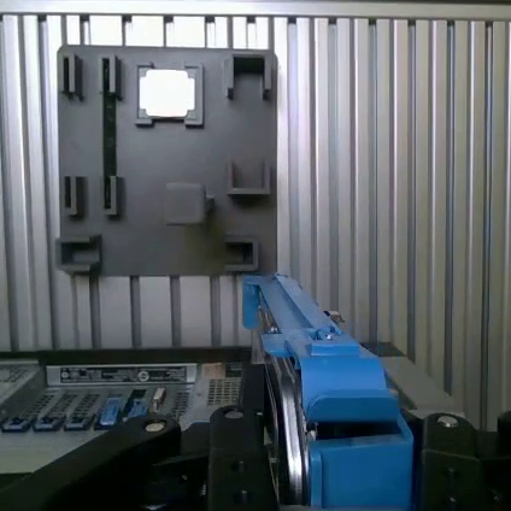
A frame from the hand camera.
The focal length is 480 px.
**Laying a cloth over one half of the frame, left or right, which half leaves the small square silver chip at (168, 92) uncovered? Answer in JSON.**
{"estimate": "right"}

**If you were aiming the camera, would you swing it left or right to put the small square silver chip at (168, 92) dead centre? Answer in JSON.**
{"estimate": "left"}

